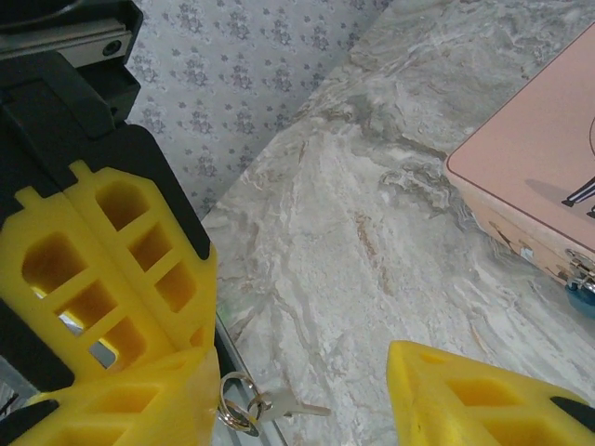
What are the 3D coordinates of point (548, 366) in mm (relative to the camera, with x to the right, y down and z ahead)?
(169, 97, 244)

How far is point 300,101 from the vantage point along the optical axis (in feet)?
2.528

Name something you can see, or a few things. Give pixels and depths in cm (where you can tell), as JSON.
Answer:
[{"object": "key", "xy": [289, 405]}, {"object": "tin", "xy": [530, 166], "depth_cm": 23.7}]

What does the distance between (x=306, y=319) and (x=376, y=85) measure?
1.243 ft

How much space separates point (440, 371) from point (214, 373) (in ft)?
0.176

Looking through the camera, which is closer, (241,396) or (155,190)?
(155,190)

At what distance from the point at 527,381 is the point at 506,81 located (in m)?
0.432

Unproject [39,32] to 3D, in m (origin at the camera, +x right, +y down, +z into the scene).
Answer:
(-0.061, -0.045, 0.085)

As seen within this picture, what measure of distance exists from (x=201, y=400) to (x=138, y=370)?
15mm

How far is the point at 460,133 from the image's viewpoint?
406 mm

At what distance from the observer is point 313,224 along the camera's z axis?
1.562 feet

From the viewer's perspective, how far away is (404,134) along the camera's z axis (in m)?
0.463

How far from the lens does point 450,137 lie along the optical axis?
0.411 m

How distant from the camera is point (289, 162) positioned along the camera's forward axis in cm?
59.8

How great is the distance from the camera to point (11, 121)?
70 millimetres

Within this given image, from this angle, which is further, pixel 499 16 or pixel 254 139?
pixel 254 139

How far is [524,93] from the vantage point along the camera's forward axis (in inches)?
10.73

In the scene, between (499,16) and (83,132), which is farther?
(499,16)
